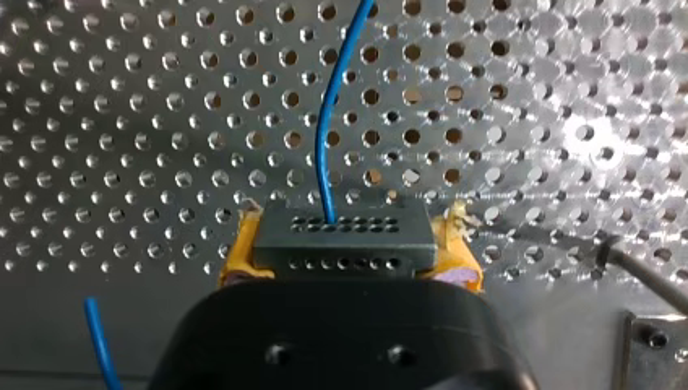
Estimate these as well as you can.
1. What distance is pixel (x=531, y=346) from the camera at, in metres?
Roughly 0.258 metres.
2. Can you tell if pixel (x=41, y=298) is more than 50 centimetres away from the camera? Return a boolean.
False
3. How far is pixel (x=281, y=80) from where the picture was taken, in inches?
Roughly 9.7 inches.
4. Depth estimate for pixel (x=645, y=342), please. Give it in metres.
Roughly 0.246 metres.
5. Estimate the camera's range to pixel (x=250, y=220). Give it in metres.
Roughly 0.131 metres.
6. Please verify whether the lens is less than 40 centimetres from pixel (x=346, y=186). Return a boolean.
True
